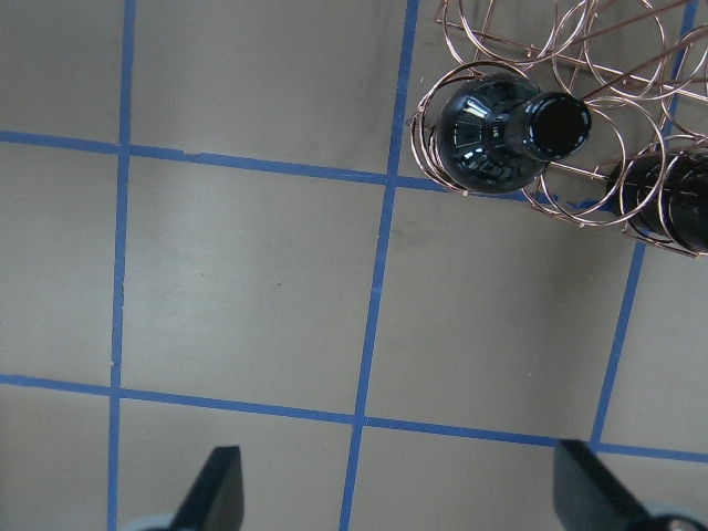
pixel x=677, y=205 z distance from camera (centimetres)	34.4
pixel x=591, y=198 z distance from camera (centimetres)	46.6
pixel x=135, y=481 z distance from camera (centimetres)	52.9
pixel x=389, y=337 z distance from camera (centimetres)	49.5
